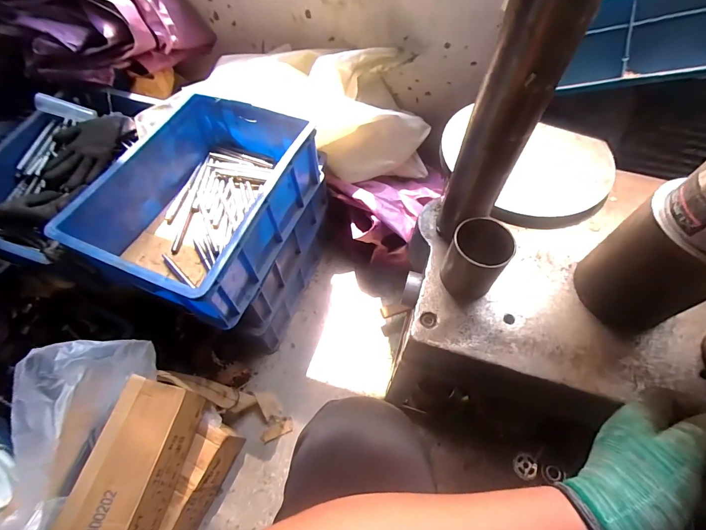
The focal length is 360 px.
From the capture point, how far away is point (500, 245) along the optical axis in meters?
0.409

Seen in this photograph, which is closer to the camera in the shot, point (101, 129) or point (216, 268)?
point (216, 268)

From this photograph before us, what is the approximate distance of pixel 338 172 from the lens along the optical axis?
0.860 meters

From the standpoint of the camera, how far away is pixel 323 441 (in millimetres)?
364

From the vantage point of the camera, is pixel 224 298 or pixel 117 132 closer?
pixel 224 298

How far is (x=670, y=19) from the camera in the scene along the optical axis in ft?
1.608

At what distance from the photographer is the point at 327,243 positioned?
3.318ft

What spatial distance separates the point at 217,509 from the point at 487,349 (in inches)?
25.85

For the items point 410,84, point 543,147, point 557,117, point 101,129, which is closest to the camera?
point 543,147

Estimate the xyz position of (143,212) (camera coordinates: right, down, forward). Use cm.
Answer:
(-40.9, -10.3, 69.6)

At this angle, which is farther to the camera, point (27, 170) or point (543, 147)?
point (27, 170)

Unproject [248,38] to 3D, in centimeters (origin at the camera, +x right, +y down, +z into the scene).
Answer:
(-28.9, -63.1, 99.2)

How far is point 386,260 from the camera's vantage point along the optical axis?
3.132 feet

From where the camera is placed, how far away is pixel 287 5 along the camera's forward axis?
2.881 ft

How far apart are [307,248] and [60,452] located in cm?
56.7

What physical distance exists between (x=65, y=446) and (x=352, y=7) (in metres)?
1.010

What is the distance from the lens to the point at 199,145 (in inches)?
30.26

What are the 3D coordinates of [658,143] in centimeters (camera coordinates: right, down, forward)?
(54.8, -21.8, 63.9)

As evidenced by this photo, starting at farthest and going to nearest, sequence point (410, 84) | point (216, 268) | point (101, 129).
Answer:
point (410, 84) > point (101, 129) > point (216, 268)

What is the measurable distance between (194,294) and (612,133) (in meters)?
0.772

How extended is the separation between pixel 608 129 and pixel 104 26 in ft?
3.234

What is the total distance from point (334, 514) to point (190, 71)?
1.153m

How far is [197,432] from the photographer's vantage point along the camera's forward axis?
69.3 cm
